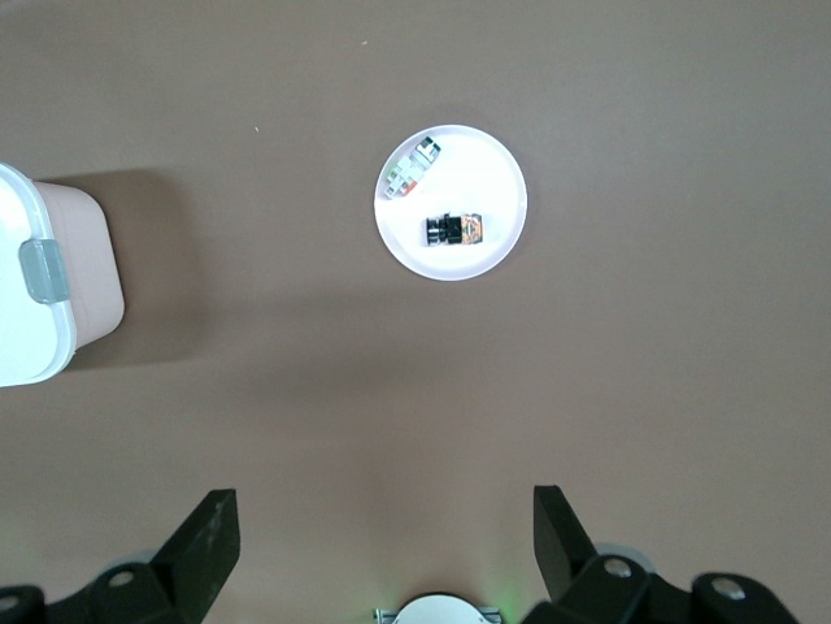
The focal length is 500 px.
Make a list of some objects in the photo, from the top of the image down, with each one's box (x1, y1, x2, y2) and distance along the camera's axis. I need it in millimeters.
1. white round plate: [374, 125, 527, 281]; 608 mm
2. white plastic container: [0, 162, 125, 387]; 523 mm
3. small bottle: [426, 213, 483, 246]; 618 mm

